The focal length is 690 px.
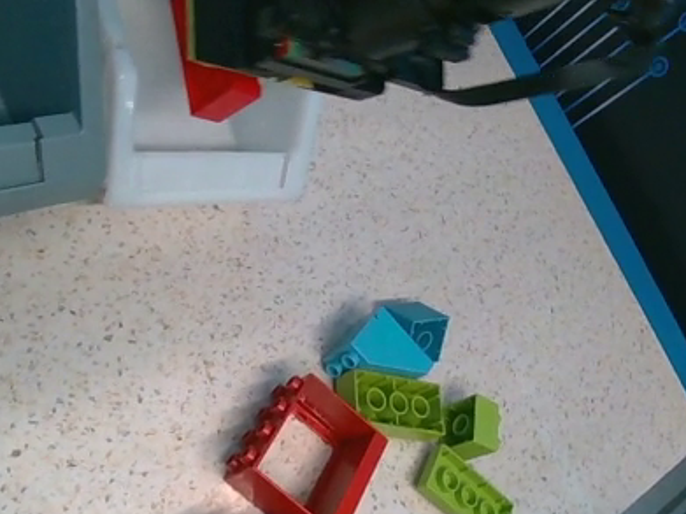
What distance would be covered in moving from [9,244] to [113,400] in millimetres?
91

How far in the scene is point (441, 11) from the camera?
23.8 cm

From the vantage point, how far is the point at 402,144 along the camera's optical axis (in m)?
0.537

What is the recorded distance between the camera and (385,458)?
1.299ft

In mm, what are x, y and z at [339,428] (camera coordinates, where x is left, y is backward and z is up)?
(2, -374, -96)

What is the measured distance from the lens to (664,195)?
674 millimetres

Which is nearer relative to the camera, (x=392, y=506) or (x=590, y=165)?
(x=392, y=506)

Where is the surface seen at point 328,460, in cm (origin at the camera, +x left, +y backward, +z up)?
(0.8, -37.2, -11.3)

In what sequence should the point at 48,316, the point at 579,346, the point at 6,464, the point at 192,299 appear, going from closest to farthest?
1. the point at 6,464
2. the point at 48,316
3. the point at 192,299
4. the point at 579,346

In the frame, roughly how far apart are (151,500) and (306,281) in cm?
16.5

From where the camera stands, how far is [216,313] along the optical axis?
37.4cm

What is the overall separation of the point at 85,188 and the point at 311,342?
15.7cm

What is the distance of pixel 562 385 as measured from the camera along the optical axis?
0.521 meters

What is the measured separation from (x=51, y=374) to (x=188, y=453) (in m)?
0.076

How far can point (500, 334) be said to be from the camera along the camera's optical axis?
506mm

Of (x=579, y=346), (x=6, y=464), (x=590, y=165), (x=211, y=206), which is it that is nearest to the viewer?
(x=6, y=464)

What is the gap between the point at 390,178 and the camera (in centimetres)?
51.2

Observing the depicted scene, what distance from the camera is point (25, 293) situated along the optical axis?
317 mm

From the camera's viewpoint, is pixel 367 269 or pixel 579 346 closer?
pixel 367 269

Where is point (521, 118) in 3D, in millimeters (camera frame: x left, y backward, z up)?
(-167, -663, 128)

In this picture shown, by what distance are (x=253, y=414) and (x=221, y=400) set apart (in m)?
0.020

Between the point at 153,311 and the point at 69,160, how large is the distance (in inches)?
3.56
